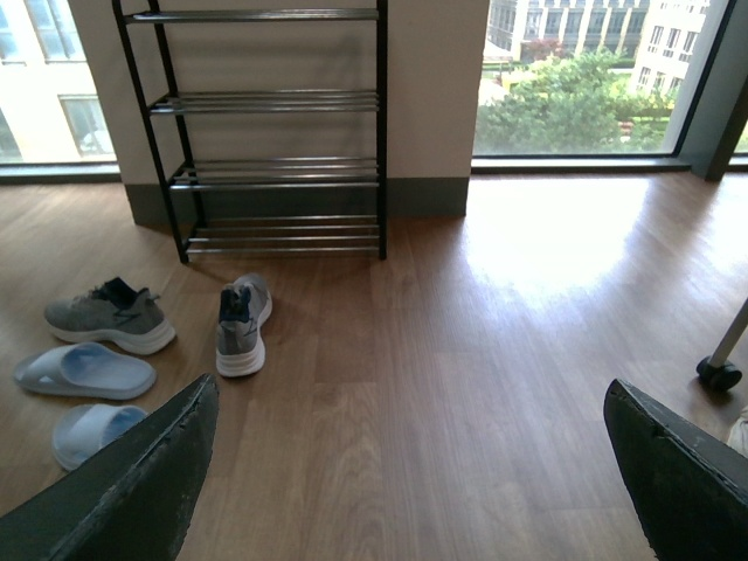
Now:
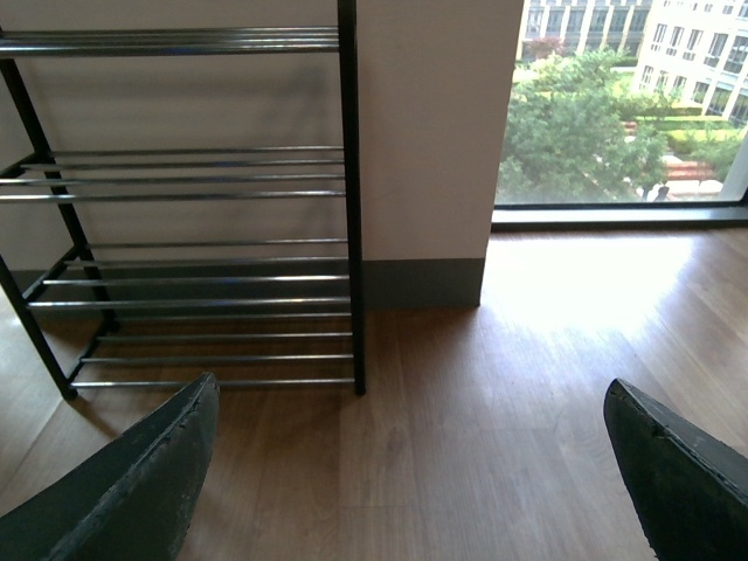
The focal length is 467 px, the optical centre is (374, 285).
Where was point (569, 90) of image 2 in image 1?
[567, 91]
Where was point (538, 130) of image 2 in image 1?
[535, 129]
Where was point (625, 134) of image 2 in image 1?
[622, 135]
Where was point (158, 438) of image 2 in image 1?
on the gripper
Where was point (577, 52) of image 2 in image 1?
[575, 53]
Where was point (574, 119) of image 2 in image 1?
[570, 118]
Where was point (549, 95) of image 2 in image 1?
[547, 95]
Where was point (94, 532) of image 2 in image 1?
on the gripper
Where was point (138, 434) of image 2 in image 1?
on the gripper
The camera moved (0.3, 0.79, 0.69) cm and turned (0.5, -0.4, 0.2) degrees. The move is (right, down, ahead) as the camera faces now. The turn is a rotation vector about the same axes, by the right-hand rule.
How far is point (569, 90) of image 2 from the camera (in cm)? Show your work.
In image 1: (567, 91)
Lens distortion: small
Corrected for the turn = (567, 91) rotated by (-0.5, 0.4, -0.2) degrees = (569, 95)
Parallax in y = 95 - 90 = 5 px, too small to triangulate
Depth ≈ 119.9 cm
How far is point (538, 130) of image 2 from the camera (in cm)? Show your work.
In image 1: (535, 129)
Lens distortion: small
Corrected for the turn = (535, 129) rotated by (-0.5, 0.4, -0.2) degrees = (538, 133)
Parallax in y = 133 - 130 = 3 px, too small to triangulate
Depth ≈ 124.8 cm
